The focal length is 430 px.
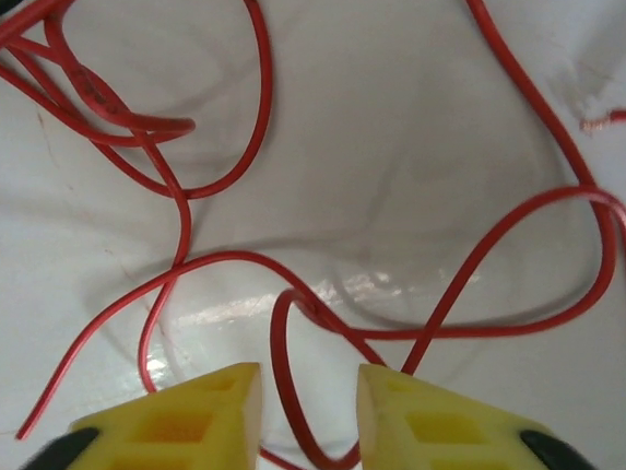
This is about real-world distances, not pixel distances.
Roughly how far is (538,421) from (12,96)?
199mm

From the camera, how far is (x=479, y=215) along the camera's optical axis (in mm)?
122

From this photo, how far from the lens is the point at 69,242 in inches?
5.83

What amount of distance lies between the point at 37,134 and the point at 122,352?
8.2cm

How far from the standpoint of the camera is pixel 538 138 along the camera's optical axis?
11.3 cm

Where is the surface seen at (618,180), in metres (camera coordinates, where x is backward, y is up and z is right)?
(-0.114, 0.014, 0.081)

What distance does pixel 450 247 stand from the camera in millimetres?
127

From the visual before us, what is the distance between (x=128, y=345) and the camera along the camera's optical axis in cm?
15.8

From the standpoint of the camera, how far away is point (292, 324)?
0.471ft

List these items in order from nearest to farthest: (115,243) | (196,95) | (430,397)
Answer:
(430,397) → (196,95) → (115,243)

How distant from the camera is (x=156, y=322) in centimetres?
15.3

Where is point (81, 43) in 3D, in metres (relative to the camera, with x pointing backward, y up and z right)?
(-0.125, 0.057, -0.069)

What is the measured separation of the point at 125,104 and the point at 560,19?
12.1 cm

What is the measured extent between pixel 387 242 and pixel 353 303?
0.076 ft

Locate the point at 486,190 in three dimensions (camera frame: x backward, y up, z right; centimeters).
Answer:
(-12.0, 1.2, 4.8)

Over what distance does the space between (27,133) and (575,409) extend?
197mm

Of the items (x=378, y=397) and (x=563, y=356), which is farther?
(x=563, y=356)

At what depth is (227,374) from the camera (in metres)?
0.08

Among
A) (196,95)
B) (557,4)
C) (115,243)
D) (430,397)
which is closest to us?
(430,397)

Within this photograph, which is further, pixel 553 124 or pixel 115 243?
pixel 115 243

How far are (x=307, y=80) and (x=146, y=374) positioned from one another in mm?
118

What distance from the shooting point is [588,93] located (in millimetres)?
108

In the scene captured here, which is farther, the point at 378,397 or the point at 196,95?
the point at 196,95
